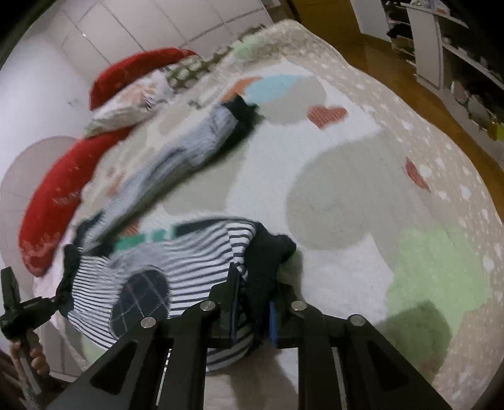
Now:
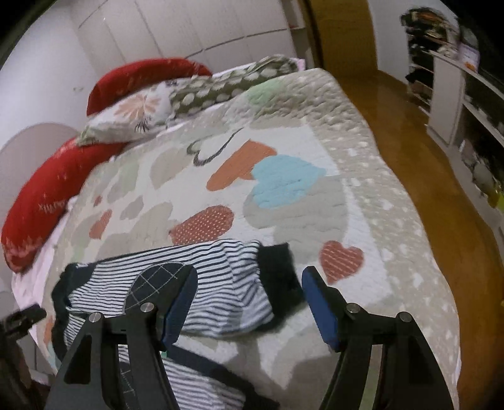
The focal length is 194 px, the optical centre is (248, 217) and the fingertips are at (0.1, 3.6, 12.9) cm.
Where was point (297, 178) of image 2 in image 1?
[280, 83]
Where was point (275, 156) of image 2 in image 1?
[262, 79]
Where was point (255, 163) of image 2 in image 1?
[247, 88]
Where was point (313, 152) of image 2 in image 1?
[292, 70]
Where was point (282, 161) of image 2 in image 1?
[268, 79]
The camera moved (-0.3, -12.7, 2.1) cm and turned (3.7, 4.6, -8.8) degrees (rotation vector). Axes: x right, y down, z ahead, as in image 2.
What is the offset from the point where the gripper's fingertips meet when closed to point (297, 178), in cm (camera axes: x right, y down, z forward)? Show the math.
Match in image 1: (280, 83)
Lens distortion: too large to triangulate
Depth by eye ≈ 23.6 cm
Right of the camera ≈ 6.1 cm
Down from the camera ≈ -4.9 cm
Offset = (right, down, depth) - fingertips = (6.1, -4.9, 23.6) - (0.1, 3.6, 12.9) = (6.0, -8.5, 10.7) cm
Between the fingers? no
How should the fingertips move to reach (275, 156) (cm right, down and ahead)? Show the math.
Match in image 1: (262, 79)
Lens distortion: too large to triangulate
Depth by eye ≈ 26.8 cm
Right of the camera ≈ 3.8 cm
Down from the camera ≈ -8.8 cm
Offset = (right, down, depth) - fingertips = (3.8, -8.8, 26.8) - (0.1, 3.6, 12.9) = (3.7, -12.4, 13.9) cm
Between the fingers? no
